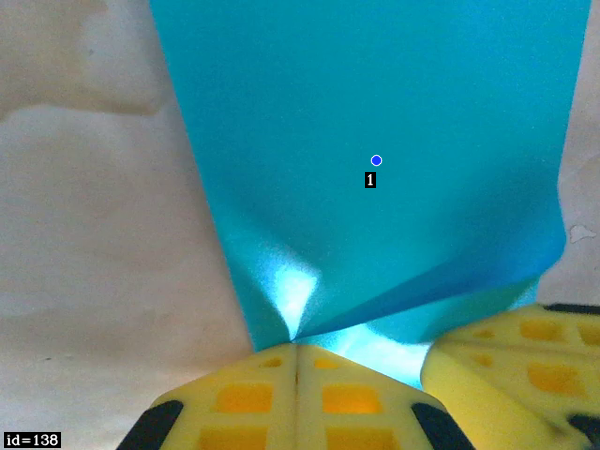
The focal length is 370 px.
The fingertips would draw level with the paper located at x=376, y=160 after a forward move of 8 mm.
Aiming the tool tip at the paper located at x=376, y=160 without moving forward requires 17 mm to the right and 50 mm up.
